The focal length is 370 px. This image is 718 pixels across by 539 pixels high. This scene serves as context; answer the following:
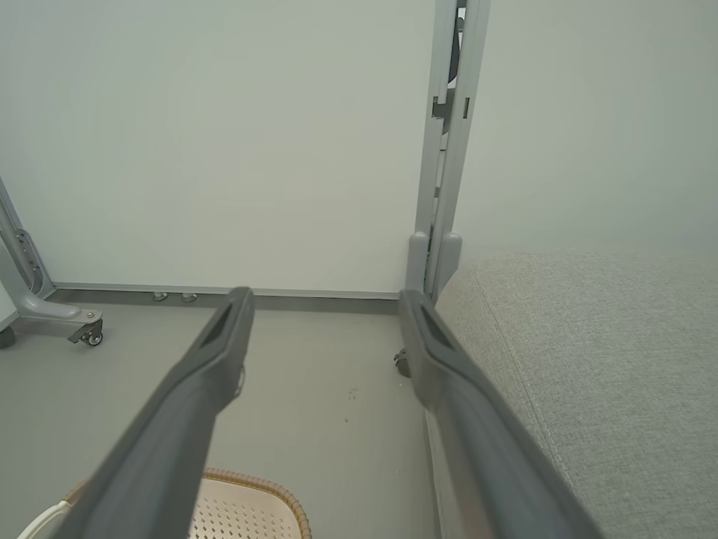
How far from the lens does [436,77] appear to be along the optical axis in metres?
0.660

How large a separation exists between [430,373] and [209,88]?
74.1 cm

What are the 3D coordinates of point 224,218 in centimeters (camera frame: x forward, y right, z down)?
(79.0, -30.1, -11.3)

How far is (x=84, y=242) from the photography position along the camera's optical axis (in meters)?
0.821

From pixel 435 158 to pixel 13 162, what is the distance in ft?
3.026

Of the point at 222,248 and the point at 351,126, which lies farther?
the point at 222,248

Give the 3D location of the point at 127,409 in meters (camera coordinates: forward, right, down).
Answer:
(0.653, -0.444, 0.272)

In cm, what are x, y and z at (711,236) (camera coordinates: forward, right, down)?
(79.8, 70.4, -6.6)

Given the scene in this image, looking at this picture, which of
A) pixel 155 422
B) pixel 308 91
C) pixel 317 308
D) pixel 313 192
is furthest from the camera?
pixel 317 308

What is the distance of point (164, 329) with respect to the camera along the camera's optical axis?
0.861 metres

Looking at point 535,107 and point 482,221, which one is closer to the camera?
point 535,107

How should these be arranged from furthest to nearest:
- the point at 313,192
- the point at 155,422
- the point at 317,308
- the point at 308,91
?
1. the point at 317,308
2. the point at 313,192
3. the point at 308,91
4. the point at 155,422

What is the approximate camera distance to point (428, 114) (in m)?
0.689

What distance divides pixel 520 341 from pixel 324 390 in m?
0.449

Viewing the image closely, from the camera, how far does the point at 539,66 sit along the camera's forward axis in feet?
2.125

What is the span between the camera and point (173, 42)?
61.6 centimetres

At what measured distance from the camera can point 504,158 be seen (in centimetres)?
72.5

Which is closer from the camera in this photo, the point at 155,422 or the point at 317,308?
the point at 155,422

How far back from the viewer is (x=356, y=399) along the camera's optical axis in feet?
2.314

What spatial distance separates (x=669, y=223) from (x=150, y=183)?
1.070 m

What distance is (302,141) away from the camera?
0.709 meters

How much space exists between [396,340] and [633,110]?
61.0 cm

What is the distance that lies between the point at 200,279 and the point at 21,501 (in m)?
0.526
